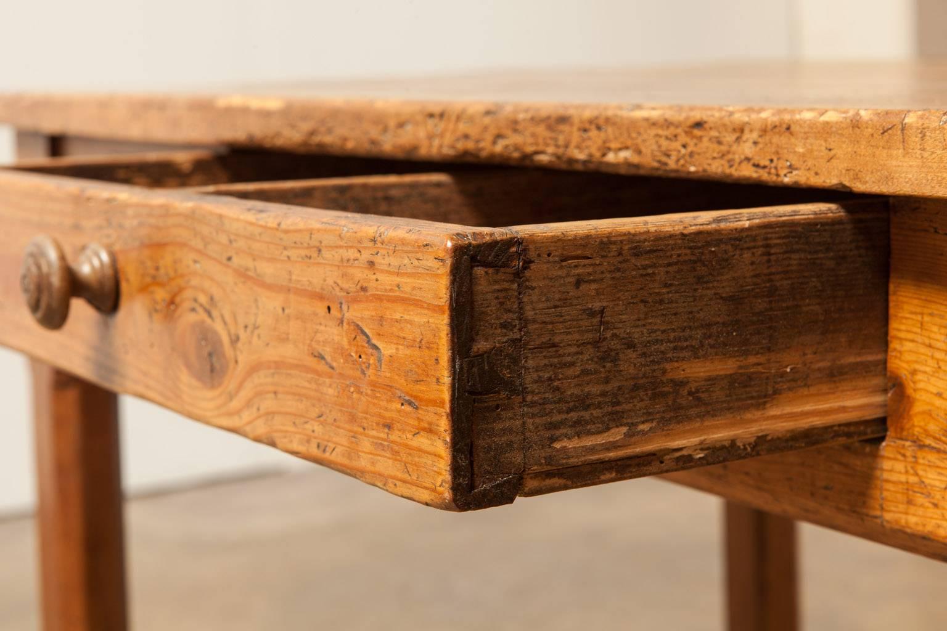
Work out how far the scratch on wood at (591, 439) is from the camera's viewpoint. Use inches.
31.7 in.
